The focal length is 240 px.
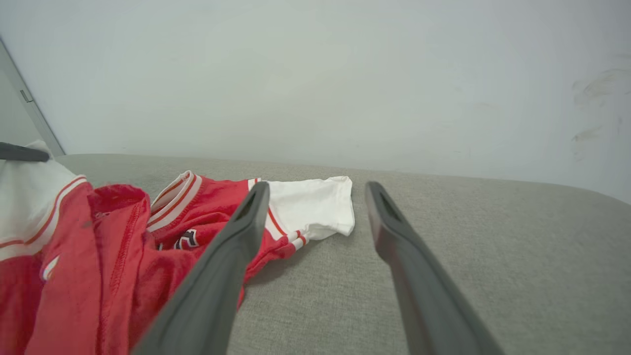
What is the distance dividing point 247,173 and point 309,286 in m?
0.23

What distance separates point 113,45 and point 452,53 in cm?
72.9

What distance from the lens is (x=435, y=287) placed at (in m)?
0.06

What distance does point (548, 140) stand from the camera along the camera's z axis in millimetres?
460

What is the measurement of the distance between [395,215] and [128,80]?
729 millimetres

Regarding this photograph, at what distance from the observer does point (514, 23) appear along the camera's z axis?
0.38m

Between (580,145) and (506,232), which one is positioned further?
(580,145)

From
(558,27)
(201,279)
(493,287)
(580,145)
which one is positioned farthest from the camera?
(580,145)

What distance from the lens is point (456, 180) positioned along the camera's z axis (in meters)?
0.35

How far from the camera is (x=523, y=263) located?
0.21m

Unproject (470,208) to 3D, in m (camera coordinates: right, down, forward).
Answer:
(0.189, 0.040, 0.286)

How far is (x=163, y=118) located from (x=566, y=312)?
76.9 cm

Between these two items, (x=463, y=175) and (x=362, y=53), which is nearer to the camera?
(x=362, y=53)

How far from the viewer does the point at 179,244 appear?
221 mm

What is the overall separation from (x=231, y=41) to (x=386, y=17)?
30.3cm

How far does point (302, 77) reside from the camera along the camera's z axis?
19.30 inches

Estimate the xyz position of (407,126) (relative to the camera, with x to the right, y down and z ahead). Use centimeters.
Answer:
(19.5, -10.3, 49.9)

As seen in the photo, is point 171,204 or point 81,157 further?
point 81,157

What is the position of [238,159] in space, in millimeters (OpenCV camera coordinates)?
(-195, -42, 620)

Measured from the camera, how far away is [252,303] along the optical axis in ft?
0.61

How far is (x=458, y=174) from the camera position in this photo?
1.738ft

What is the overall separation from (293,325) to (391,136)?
435 millimetres

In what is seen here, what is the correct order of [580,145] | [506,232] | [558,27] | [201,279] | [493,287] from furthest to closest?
[580,145] > [558,27] > [506,232] > [493,287] > [201,279]
